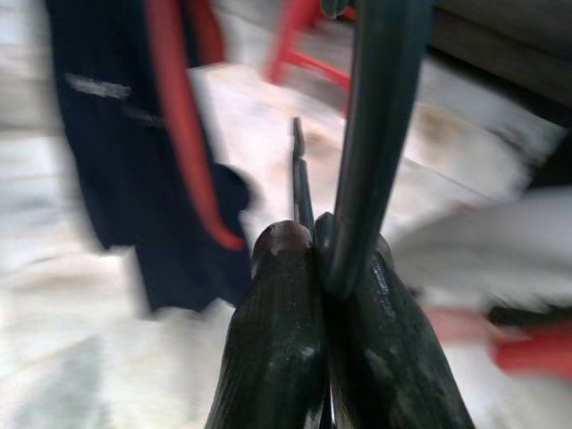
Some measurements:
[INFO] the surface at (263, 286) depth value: 6.5 centimetres
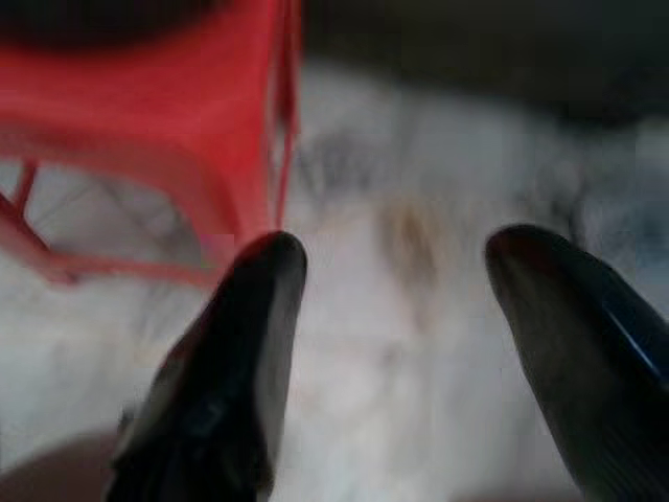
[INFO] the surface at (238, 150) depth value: 24.0 centimetres
